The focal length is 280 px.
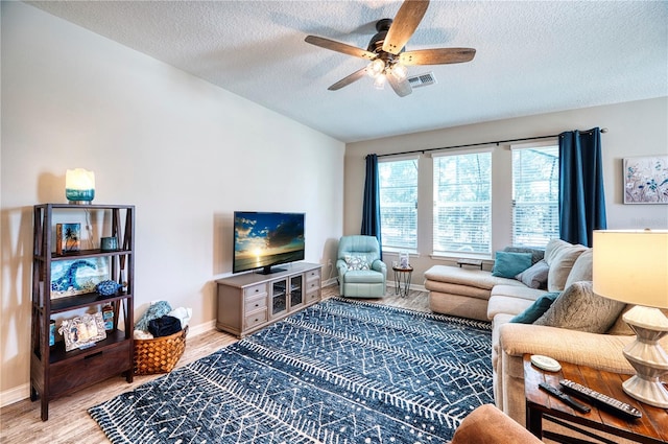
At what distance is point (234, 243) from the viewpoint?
3.11 m

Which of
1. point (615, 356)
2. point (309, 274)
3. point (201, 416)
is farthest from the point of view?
point (309, 274)

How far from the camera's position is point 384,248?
17.3 ft

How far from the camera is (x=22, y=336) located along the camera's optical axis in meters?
1.95

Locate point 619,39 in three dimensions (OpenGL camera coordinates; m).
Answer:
(2.28, 1.46, -2.24)

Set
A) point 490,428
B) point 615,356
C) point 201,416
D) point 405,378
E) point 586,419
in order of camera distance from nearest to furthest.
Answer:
point 490,428 < point 586,419 < point 615,356 < point 201,416 < point 405,378

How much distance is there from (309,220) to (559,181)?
358 centimetres

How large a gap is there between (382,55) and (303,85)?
4.42 feet

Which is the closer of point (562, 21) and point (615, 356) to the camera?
point (615, 356)

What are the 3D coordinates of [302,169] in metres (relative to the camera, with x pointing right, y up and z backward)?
(-0.51, 0.83, -4.48)

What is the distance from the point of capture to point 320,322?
3354mm

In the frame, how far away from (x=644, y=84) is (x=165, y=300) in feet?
17.9

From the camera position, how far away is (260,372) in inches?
90.4

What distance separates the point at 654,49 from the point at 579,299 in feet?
8.12

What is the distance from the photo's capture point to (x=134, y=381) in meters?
2.15

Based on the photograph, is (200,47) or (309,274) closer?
(200,47)

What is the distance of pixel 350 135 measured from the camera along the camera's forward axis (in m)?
5.08

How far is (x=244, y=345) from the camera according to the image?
2.76 m

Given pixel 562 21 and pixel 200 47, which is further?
pixel 200 47

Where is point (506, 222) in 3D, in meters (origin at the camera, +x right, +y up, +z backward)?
(2.57, 0.00, -4.18)

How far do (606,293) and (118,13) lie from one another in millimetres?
3318

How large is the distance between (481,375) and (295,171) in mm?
3392

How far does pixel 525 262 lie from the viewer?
3.59m
